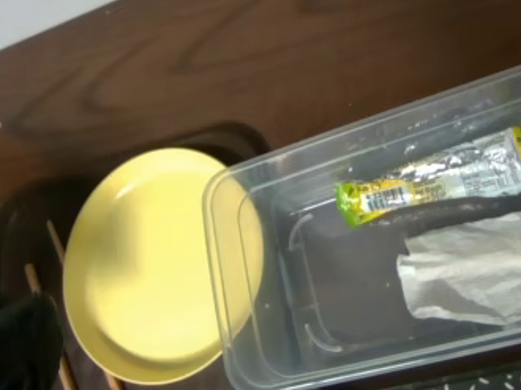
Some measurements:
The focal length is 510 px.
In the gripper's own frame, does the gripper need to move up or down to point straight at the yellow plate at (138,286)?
down
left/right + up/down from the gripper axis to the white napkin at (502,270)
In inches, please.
4.8 in right and 5.1 in down
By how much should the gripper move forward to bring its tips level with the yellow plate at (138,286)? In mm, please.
approx. 273 mm
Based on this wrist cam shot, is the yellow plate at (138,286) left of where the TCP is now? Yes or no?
yes
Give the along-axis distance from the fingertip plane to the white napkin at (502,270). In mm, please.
approx. 189 mm
